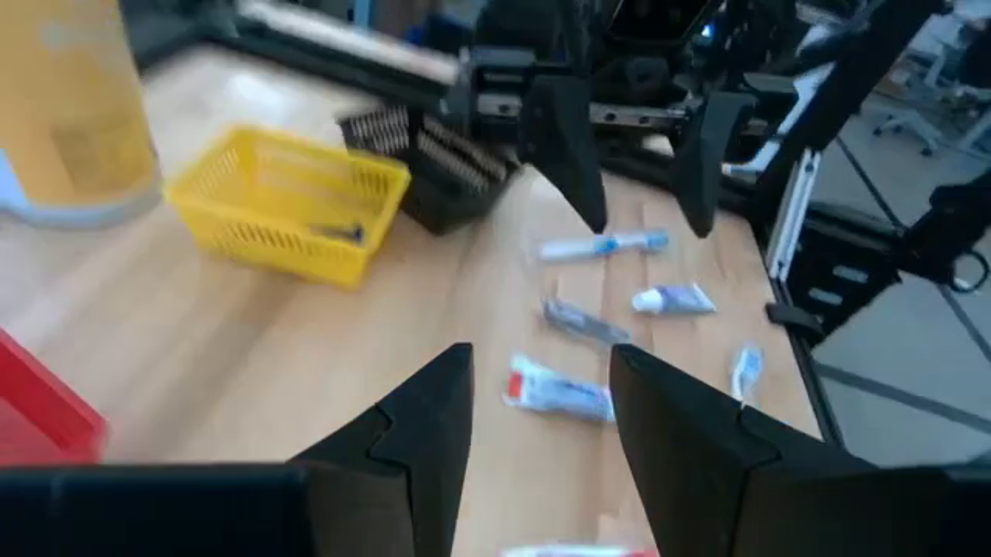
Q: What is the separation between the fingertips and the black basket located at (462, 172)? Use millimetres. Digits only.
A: 439
